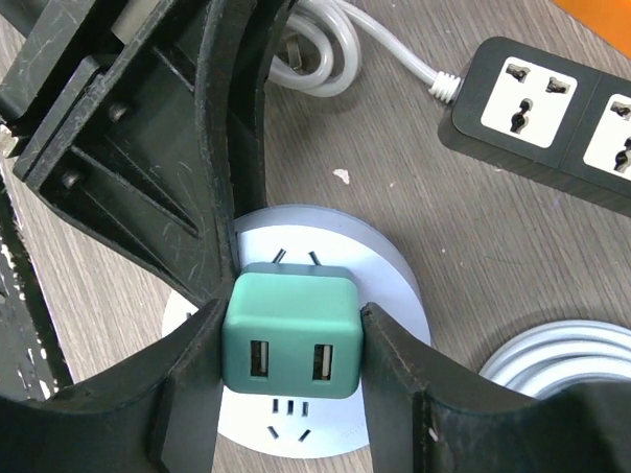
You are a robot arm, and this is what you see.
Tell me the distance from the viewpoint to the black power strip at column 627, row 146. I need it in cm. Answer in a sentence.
The estimated depth of the black power strip at column 627, row 146 from the camera is 20.6 centimeters.
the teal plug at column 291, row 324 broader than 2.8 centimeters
yes
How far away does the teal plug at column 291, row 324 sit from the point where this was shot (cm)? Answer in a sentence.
The teal plug at column 291, row 324 appears at a camera distance of 12.4 centimeters.
